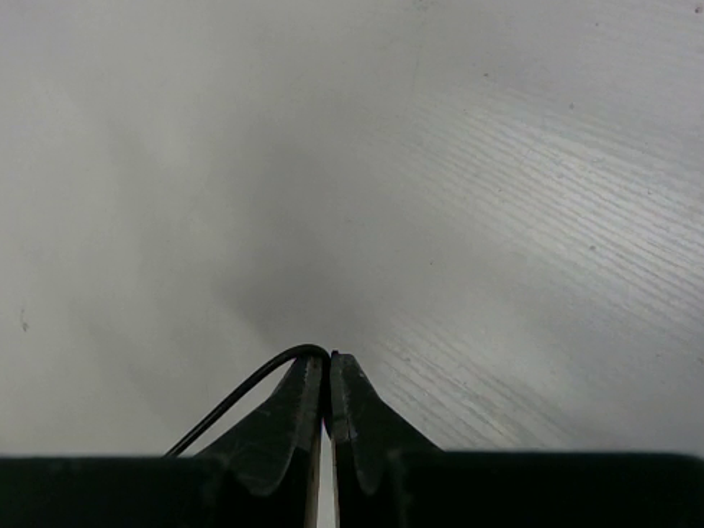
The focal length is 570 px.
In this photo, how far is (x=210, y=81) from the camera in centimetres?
31.3

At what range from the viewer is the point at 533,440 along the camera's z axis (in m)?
0.207

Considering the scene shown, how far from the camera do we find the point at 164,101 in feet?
1.098

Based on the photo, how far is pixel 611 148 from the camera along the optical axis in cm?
20.1

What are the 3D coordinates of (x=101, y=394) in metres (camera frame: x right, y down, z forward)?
(-0.159, 0.083, 0.350)

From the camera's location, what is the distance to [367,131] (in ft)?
0.838

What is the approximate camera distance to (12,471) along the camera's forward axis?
3.2 centimetres

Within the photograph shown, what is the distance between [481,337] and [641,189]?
7.6 cm

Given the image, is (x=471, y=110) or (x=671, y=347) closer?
(x=671, y=347)

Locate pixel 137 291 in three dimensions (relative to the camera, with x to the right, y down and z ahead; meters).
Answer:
(-0.130, 0.017, 0.336)

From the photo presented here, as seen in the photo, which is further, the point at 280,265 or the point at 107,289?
the point at 107,289

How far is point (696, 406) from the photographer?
18.1cm

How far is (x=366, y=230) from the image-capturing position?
252 millimetres

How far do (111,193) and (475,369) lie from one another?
258mm

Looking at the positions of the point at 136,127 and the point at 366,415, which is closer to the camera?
the point at 366,415

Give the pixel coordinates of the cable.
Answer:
[231, 397]

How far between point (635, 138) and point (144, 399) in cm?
28.2

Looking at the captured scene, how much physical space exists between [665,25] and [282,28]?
172 millimetres
